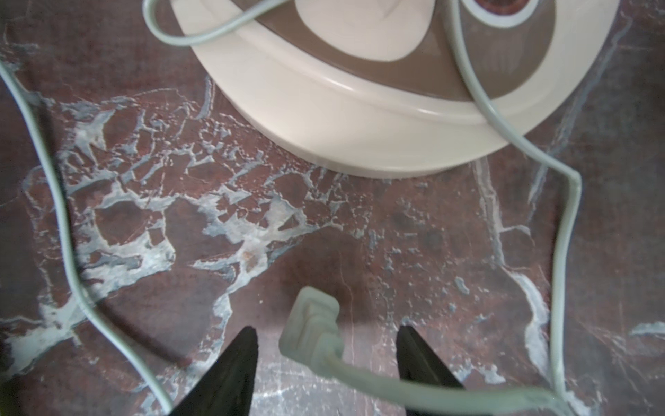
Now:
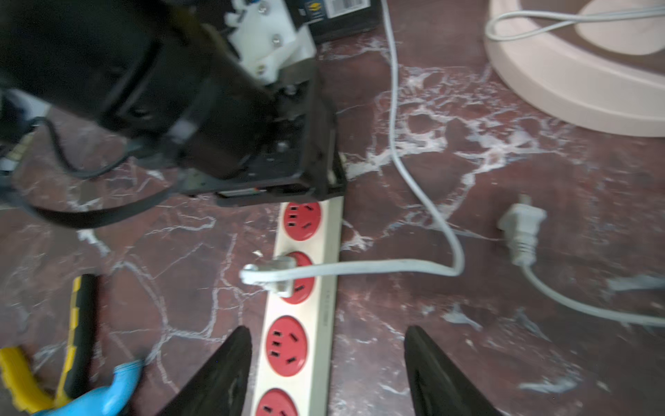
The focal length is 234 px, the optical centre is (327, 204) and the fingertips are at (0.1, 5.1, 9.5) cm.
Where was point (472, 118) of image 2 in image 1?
[205, 192]
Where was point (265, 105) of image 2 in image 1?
out of view
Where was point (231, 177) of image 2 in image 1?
out of view
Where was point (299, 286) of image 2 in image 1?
out of view
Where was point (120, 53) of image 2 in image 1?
out of view
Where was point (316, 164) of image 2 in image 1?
out of view
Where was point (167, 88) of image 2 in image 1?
out of view
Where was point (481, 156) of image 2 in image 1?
[233, 260]
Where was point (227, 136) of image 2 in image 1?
out of view
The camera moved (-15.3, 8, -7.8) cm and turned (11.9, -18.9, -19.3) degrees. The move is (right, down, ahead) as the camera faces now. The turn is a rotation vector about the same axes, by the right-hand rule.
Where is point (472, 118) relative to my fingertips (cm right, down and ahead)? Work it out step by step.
Same point in image 1: (205, 192)
Lens distortion: small
Corrected for the turn = (205, 192) rotated by (-11.9, 18.9, 19.3) degrees = (292, 216)
Disparity in x = 292 - 472 = -180 px
Pixels from centre = 292 - 327 = -35 px
Depth = (focal length * move right - pixels from centre * move ahead) / disparity = (234 * (-15.3) - (-35) * (-7.8)) / (-180) = (-3580.2 - 273) / (-180) = -3853.2 / (-180) = 21.4 cm
Right of the camera ≈ 13.4 cm
Down from the camera ≈ -7.4 cm
From the fingertips = (right, down, depth) - fingertips = (13.4, -7.4, 21.4) - (0.1, 5.1, 9.5) = (13.3, -12.5, 11.9) cm
Would closing now pinch that exact spot? no
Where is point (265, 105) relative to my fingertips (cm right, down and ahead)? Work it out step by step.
Same point in image 1: out of view, so can't triangulate
Depth by eye ≈ 12.2 cm
Right of the camera ≈ -3.2 cm
Down from the camera ≈ -4.9 cm
From the fingertips = (right, down, depth) - fingertips = (-3.2, -4.9, 12.2) - (0.1, 5.1, 9.5) = (-3.3, -10.0, 2.7) cm
Would closing now pinch that exact spot? no
